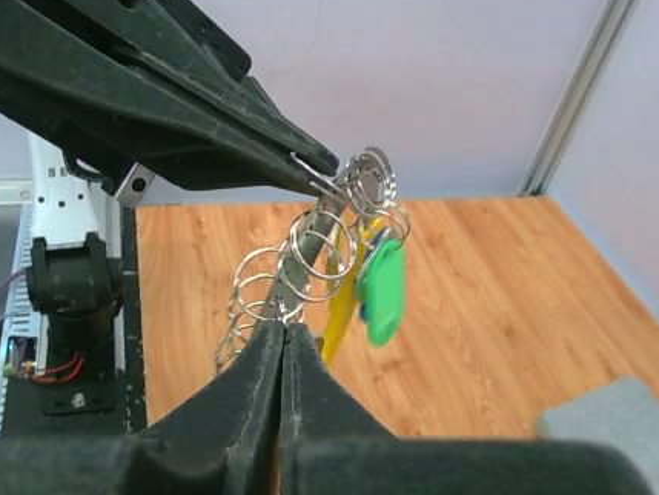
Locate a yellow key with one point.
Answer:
[346, 306]

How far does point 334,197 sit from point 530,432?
0.580 m

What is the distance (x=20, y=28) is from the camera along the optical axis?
171 mm

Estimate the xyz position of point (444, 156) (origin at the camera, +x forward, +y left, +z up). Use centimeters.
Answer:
(101.8, -19.4, 15.4)

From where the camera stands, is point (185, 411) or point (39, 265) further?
point (39, 265)

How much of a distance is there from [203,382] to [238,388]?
0.574 meters

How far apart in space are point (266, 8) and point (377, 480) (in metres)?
0.821

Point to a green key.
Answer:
(384, 286)

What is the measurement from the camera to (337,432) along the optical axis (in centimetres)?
8.0

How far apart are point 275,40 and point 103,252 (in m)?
0.406

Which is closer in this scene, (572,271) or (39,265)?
(39,265)

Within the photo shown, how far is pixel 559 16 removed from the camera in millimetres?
904

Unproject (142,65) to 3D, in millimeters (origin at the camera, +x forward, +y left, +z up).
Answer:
(182, 57, 56)

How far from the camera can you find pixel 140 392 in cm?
62.1

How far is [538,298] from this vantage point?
848 mm

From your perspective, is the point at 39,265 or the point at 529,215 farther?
the point at 529,215

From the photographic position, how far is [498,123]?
1005 millimetres

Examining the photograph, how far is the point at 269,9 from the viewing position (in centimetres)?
78.4

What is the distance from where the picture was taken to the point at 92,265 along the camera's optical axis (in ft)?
1.814
